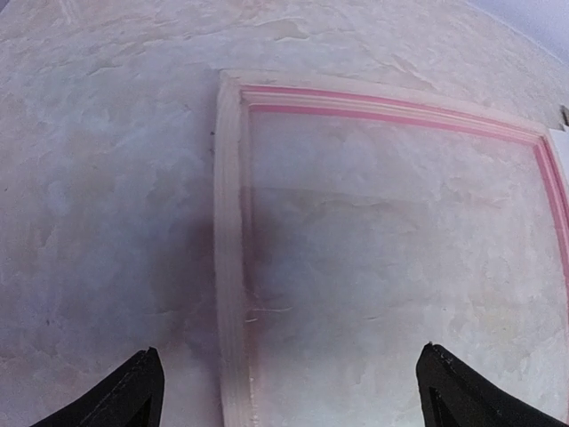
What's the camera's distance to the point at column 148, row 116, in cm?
It's 18.7 centimeters away.
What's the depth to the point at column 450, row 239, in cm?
Looks like 19.9 centimeters.
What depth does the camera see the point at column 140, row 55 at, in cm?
It's 20.0 centimeters away.
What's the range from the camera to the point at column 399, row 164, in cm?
The depth is 21.0 centimeters.
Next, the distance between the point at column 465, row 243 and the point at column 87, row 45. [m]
The distance is about 0.333 meters.
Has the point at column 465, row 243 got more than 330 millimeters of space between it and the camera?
No
